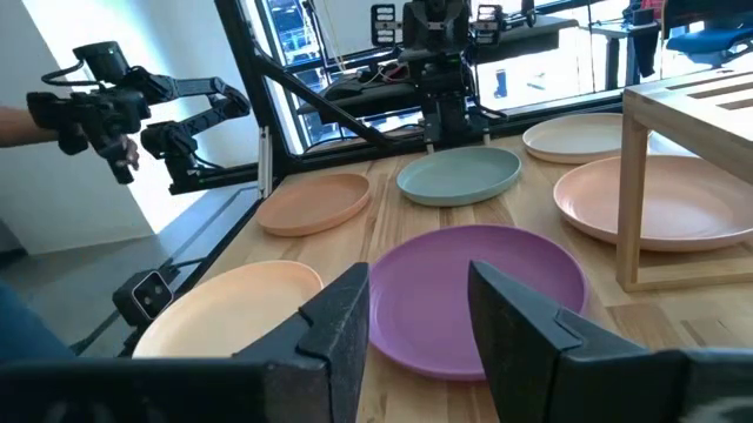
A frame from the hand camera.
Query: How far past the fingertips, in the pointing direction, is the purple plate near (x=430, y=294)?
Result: It's 22.7 centimeters.
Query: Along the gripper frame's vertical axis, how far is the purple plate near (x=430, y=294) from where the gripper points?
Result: Go 15.1 centimeters down.
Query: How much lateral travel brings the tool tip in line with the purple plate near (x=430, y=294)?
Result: Around 3.4 centimeters right.
